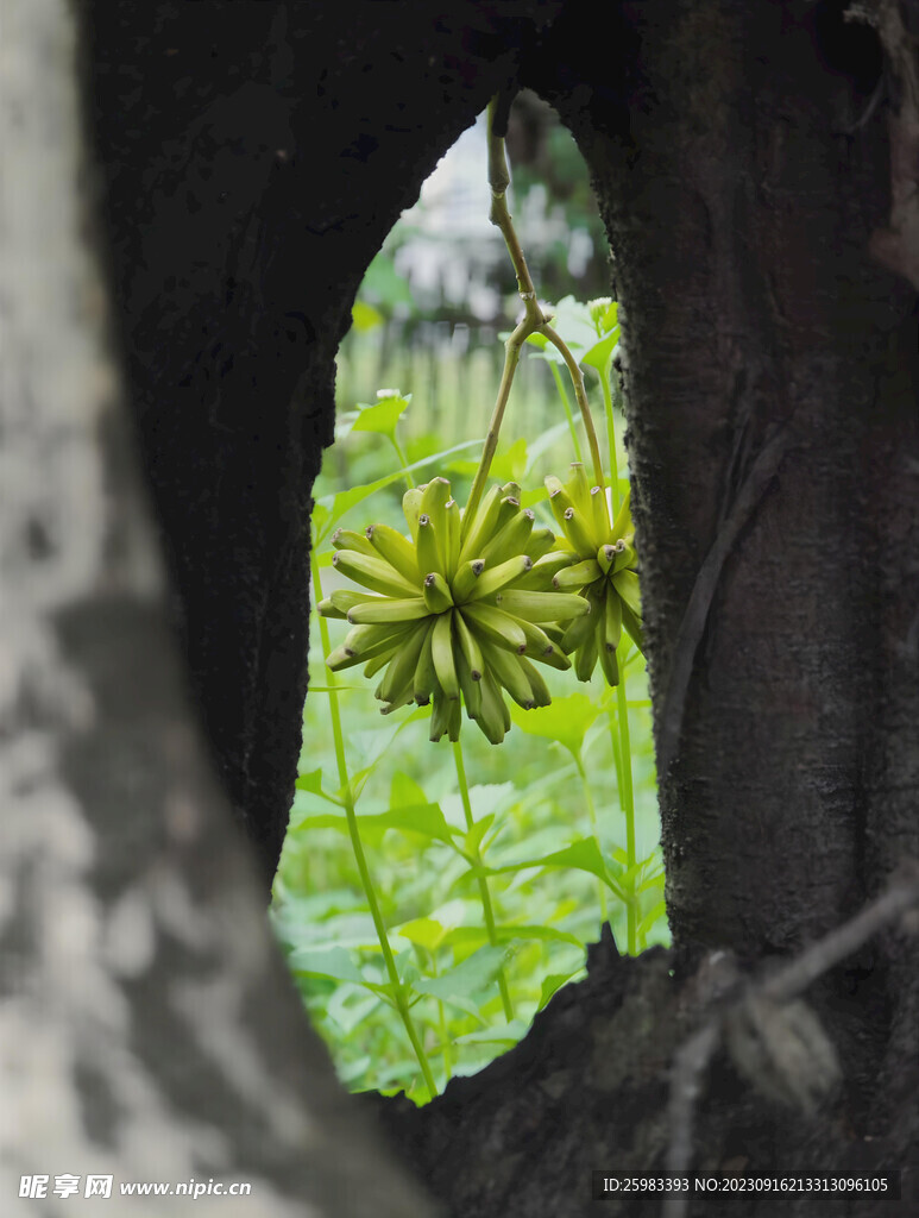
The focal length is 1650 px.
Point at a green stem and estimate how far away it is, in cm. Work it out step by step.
Location: (362, 857)
Endpoints: (314, 557), (430, 1094)
Size in the image = √((430 - 314)² + (1094 - 557)²) = 549 px
Actual size ≈ 27.3 cm
Depth = focal length · actual size / size in the image = 1650 · 27.3 / 549 = 82.0 cm
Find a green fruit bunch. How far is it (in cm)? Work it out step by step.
Location: (454, 609)
Endpoints: (378, 523), (532, 707)
Size in the image = √((532 - 378)² + (707 - 523)²) = 240 px
Actual size ≈ 10.7 cm
Depth = focal length · actual size / size in the image = 1650 · 10.7 / 240 = 73.6 cm
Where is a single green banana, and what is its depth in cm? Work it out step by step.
Location: (542, 606)
Endpoints: (496, 602), (590, 609)
Size in the image = √((590 - 496)² + (609 - 602)²) = 94 px
Actual size ≈ 4.1 cm
Depth = focal length · actual size / size in the image = 1650 · 4.1 / 94 = 72.0 cm
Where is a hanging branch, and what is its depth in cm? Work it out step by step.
Location: (528, 318)
Endpoints: (463, 534), (499, 95)
Size in the image = √((499 - 463)² + (534 - 95)²) = 440 px
Actual size ≈ 19.1 cm
Depth = focal length · actual size / size in the image = 1650 · 19.1 / 440 = 71.6 cm
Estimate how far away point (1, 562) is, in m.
0.476
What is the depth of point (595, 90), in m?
0.612
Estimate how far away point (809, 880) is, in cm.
59.2
